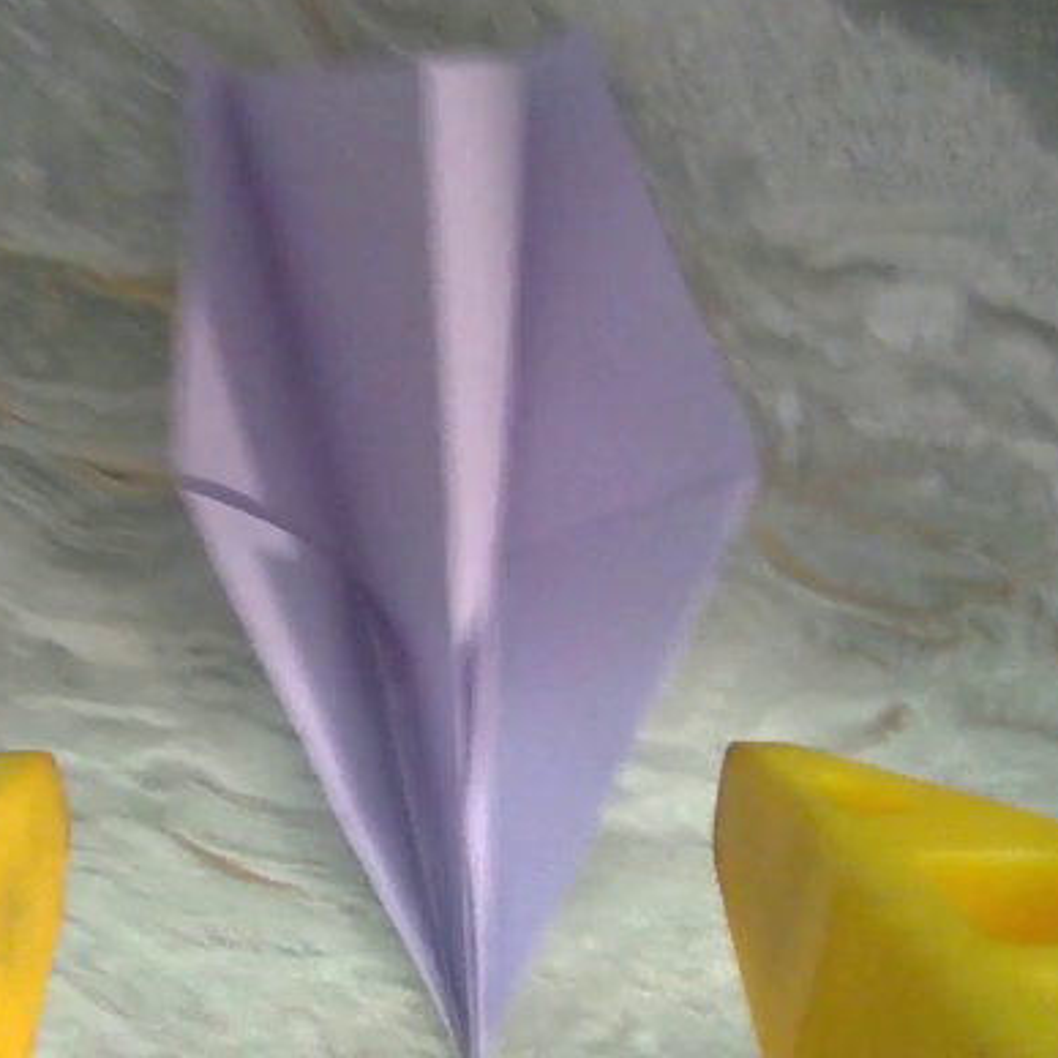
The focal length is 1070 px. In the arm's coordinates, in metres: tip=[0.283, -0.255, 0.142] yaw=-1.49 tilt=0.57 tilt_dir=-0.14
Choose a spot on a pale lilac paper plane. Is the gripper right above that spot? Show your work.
Pale lilac paper plane: pixel (385, 484)
Where the gripper would land: (309, 659)
Offset right in the image ≈ 0.014 m
Offset up in the image ≈ 0.031 m
Image right, in the arm's axes = (cos(yaw), sin(yaw)) = (cos(-1.49), sin(-1.49)) = (0.081, -0.997)
Image up, in the arm's axes = (-sin(yaw), cos(yaw)) = (0.997, 0.081)
Move = offset right × image right + offset up × image up = 0.014 × (0.081, -0.997) + 0.031 × (0.997, 0.081) = (0.032, -0.011) m
Goal = tip + move = (0.283, -0.255) + (0.032, -0.011) = (0.315, -0.266) m
Distance to move = √(0.032² + (-0.011)²) = 0.034 m
Lined up (within 0.02 m)? 0.034 ≥ 0.02, so no
